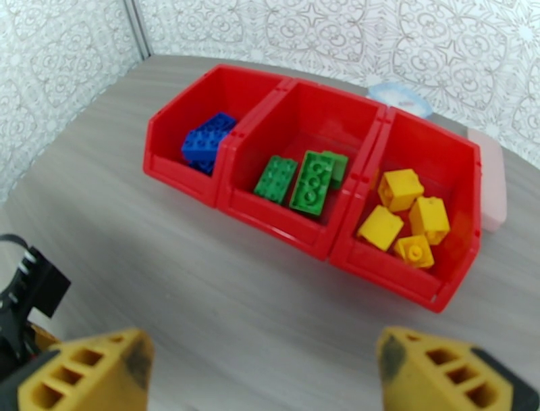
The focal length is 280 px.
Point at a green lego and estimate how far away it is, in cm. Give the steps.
Pixel: (314, 178)
Edge pixels: (297, 178), (328, 187)
Size in pixels = √((328 - 297)² + (187 - 178)²) = 32 px
Physical size ≈ 3.3 cm
Depth = focal length × physical size / size in pixels = 280 × 3.3 / 32 = 28.9 cm
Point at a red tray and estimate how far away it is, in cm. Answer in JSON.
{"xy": [445, 160], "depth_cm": 27.6}
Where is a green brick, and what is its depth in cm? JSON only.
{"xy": [338, 173], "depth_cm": 30.7}
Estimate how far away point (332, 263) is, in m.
0.238
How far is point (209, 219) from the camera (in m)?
0.310
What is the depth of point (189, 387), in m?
0.210
